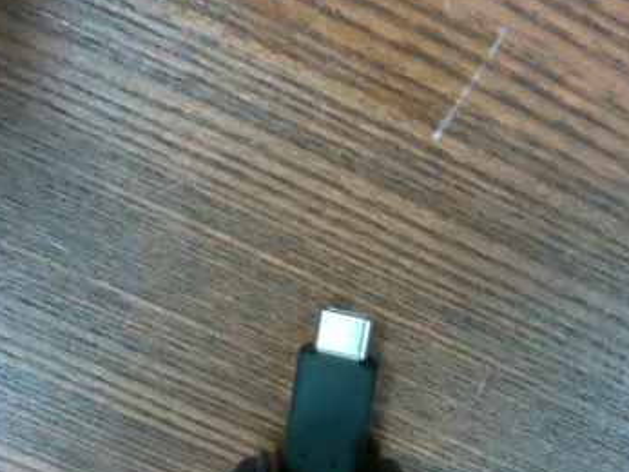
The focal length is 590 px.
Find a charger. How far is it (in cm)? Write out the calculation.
Pixel: (332, 396)
Edges: (284, 448), (361, 462)
Size in pixels = √((361 − 284)² + (462 − 448)²) = 78 px
Actual size ≈ 1.2 cm
Depth = focal length × actual size ÷ size in pixels = 590 × 1.2 ÷ 78 = 9.1 cm
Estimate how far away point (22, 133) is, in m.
0.087
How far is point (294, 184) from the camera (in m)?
0.088
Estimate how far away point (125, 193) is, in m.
0.088
